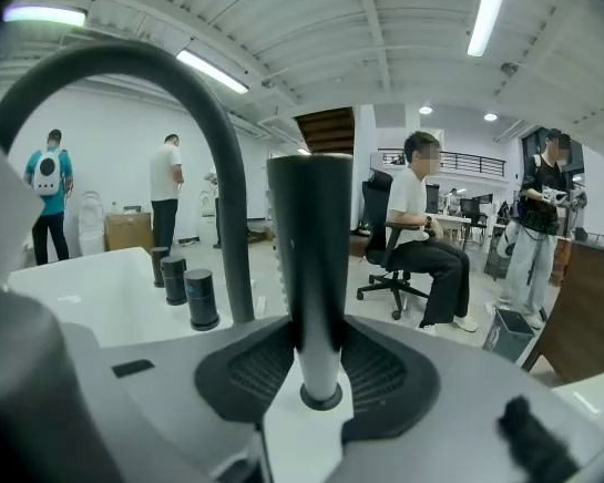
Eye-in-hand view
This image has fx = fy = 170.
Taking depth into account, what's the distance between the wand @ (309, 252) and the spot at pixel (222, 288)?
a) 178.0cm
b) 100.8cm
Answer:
a)
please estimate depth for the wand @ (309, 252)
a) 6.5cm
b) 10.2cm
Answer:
a)
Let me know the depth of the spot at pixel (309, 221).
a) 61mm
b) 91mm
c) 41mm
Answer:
a)
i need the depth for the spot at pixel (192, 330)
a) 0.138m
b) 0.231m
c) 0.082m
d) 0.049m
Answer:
b)
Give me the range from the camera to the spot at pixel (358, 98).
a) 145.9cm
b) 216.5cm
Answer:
b)
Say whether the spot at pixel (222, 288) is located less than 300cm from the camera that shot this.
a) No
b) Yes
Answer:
b)
